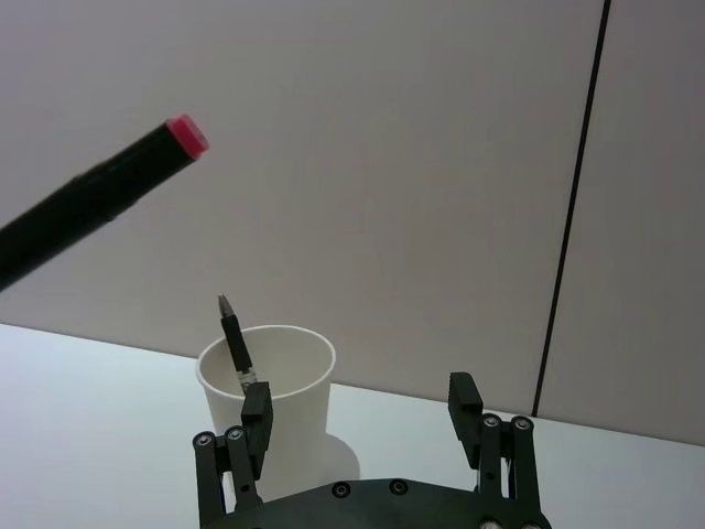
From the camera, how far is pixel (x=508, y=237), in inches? It's 14 inches away.
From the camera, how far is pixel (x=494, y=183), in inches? It's 14 inches away.
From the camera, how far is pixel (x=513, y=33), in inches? It's 12 inches away.
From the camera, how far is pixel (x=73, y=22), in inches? It's 15 inches away.
